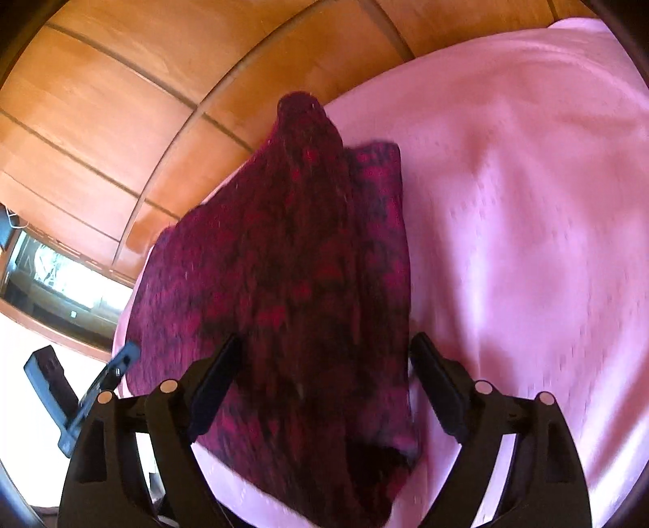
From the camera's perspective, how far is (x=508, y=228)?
0.350 feet

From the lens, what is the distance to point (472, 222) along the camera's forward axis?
0.401 ft

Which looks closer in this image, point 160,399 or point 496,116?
point 160,399

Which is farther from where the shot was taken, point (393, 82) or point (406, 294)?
point (393, 82)

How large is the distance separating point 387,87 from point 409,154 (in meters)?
0.146

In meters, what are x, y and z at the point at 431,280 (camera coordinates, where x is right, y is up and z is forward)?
(0.061, -0.002, 0.129)

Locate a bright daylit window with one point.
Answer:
[61,280]

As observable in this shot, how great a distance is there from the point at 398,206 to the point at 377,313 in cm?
6.4

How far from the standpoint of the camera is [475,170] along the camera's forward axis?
13.1 centimetres

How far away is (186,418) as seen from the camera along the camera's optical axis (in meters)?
0.067

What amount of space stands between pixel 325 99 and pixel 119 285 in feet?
4.183

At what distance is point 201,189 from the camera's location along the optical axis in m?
0.580

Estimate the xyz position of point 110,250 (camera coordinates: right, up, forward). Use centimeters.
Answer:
(-86.6, 10.8, 75.7)

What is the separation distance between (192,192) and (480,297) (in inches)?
26.95

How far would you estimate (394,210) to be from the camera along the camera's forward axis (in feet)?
0.448

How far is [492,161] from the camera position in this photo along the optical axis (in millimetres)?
125

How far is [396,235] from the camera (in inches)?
5.18

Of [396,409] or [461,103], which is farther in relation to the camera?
[461,103]
